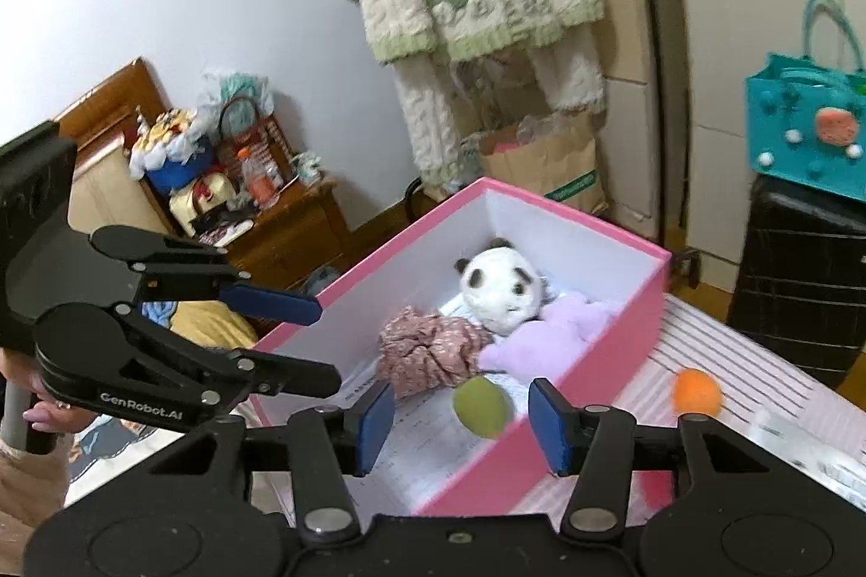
Operator: If the photo is rotated 180 degrees, on which side of the orange ball does the panda plush appear, left or right?
Robot: Right
Operator: If the gripper were lined up over the panda plush but meant to reach the orange ball, which way should it shift in the image, right or left?
Robot: Right
